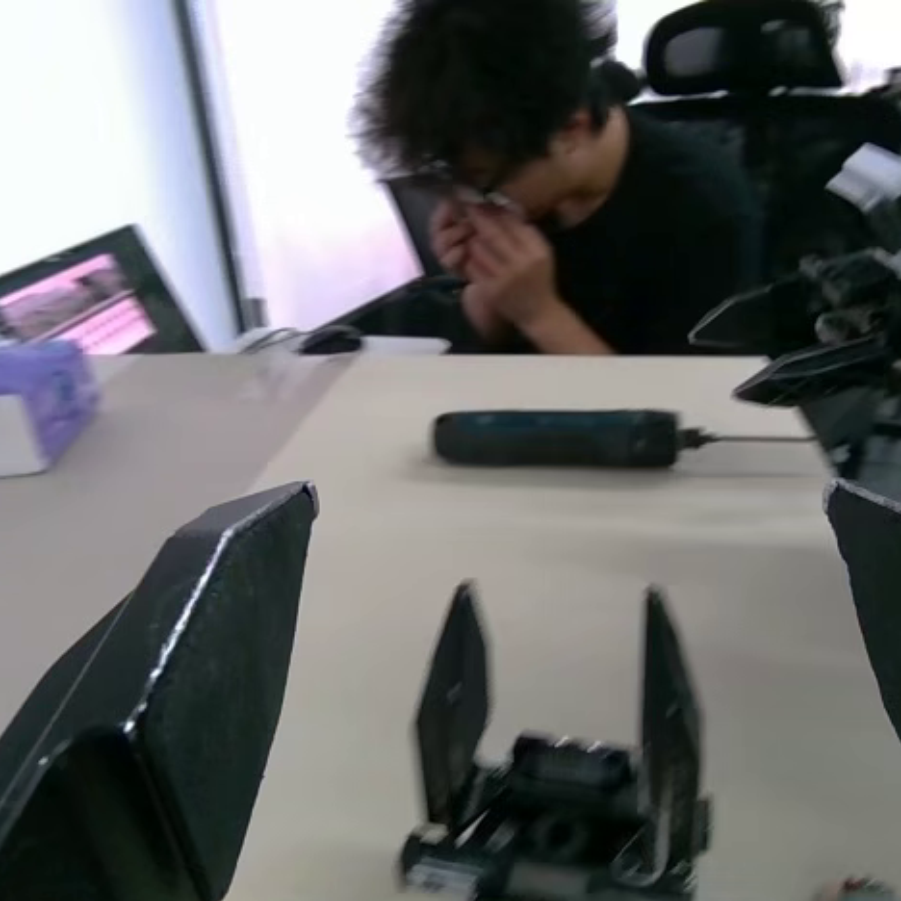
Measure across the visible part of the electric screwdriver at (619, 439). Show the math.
True size ≈ 25.4 cm
Endpoints: (434, 439), (801, 439)
Apparent size = 801 − 434 = 367 px
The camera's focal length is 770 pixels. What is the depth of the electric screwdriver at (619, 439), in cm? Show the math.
Distance from the camera = focal length × true size / apparent size = 770 × 25.4 / 367 = 53.3 cm
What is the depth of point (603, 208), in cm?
87.4
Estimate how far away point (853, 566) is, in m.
0.10
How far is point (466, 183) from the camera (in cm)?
83.9
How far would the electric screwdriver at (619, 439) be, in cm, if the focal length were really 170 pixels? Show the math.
Distance from the camera = focal length × true size / apparent size = 170 × 25.4 / 367 = 11.8 cm
